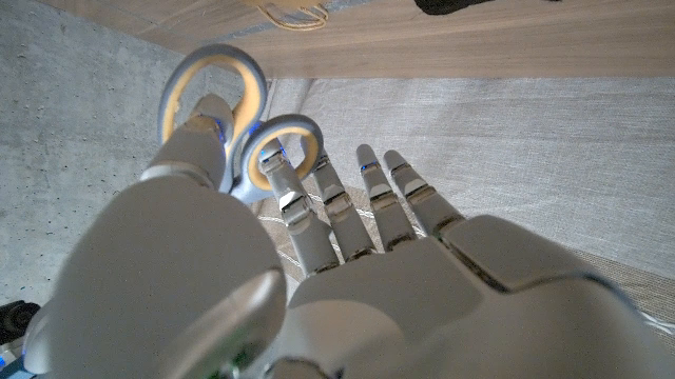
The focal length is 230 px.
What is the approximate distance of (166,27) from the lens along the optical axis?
19.95 inches

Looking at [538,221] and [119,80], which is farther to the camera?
[119,80]

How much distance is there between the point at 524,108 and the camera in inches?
14.86

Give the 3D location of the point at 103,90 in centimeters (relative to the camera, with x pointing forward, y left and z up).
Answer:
(61.7, 60.0, 25.5)

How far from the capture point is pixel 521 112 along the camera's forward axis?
38.0 cm

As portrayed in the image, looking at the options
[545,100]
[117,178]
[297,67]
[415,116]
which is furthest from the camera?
[117,178]

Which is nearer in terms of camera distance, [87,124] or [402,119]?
[402,119]

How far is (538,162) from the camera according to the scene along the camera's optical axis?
14.40 inches

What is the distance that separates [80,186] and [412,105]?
0.871m

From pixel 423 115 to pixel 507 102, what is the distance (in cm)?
14.1

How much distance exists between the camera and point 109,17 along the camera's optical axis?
0.520 metres

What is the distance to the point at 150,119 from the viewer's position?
2.317ft

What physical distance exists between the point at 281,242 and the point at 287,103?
434mm

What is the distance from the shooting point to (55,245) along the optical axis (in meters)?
0.625

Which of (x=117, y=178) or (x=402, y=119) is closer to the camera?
(x=402, y=119)

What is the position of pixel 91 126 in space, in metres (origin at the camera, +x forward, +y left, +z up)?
(0.617, 0.633, 0.166)

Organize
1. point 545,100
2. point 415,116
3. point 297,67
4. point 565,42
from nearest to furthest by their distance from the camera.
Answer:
point 565,42 < point 545,100 < point 415,116 < point 297,67

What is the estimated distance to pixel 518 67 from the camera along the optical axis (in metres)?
0.347

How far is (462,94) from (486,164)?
13.1 cm

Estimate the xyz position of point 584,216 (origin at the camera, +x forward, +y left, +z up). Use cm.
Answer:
(33.3, -35.8, -2.7)

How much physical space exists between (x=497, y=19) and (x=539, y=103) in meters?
0.193

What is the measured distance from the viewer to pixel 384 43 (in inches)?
14.29

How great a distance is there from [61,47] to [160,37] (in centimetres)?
21.0
